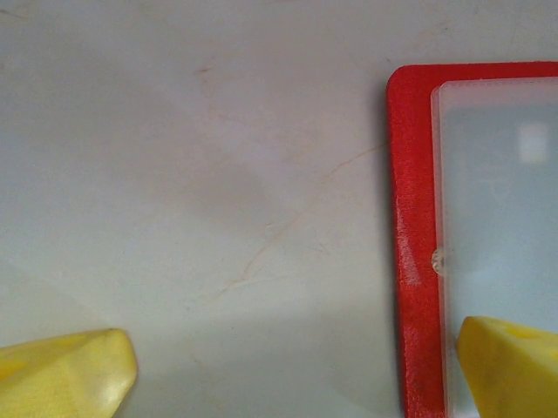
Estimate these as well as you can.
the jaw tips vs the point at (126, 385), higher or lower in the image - higher
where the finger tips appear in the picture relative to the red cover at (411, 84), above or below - below
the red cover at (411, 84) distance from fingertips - 3.1 inches
